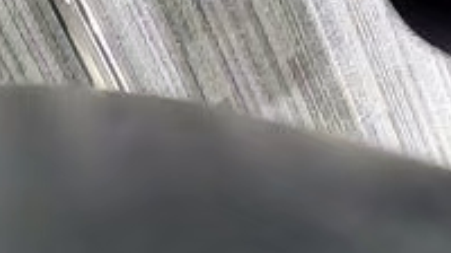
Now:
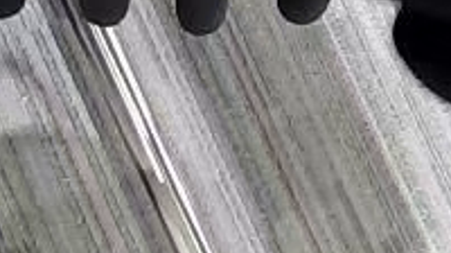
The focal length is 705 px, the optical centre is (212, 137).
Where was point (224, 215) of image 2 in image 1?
[136, 37]
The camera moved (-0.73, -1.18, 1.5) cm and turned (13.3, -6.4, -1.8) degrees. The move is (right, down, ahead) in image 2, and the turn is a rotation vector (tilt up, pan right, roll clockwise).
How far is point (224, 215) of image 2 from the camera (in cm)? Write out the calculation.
Match in image 1: (136, 37)
Lens distortion: small
With the camera's turn undone = (136, 37) rotated by (-13.3, 6.4, 1.8) degrees = (216, 201)
Disparity in y = 201 − 215 = -14 px
Pixels from centre = 201 − 137 = 64 px
Depth = (focal length × move down − pixels from centre × move ahead) / disparity = (705 × (-1.18) − 64 × 1.5) / (-14) = (-831.9 − 96) / (-14) = -927.9 / (-14) = 66.3 cm
